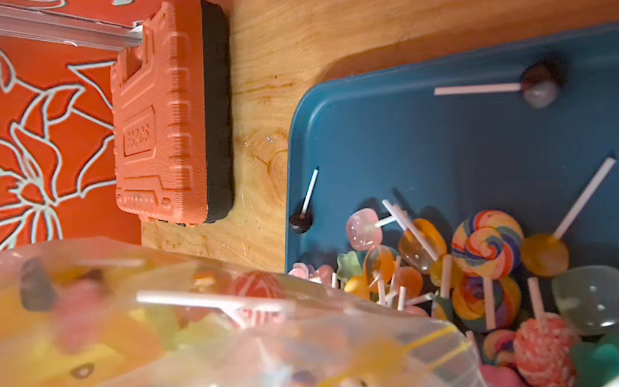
Q1. distance from point [502, 72] to the orange tool case at pixel [163, 127] in centimeters?
A1. 29.5 cm

Q2. Quick check: how far is point [294, 80] from point [413, 236] in centimeters?
A2. 15.3 cm

Q3. Which is more close to camera, point [119, 227] or point [390, 0]?
A3. point [390, 0]

Q4. What depth would a depth sensor at the camera report for point [502, 72] in centimeters?
A4. 17.1 cm

Q5. Farther one, point [294, 80] or the orange tool case at pixel [163, 127]?
A5. the orange tool case at pixel [163, 127]

Q6. Give me the range from the camera to point [413, 236]. I need it in centimeters.
A6. 19.7 cm

Q7. Which is farther out, point [339, 173] or point [570, 120]?
A7. point [339, 173]

Q8. Give the 3D distance separating point [339, 173] and point [119, 227]. I need it in centimeters.
A8. 58.9 cm

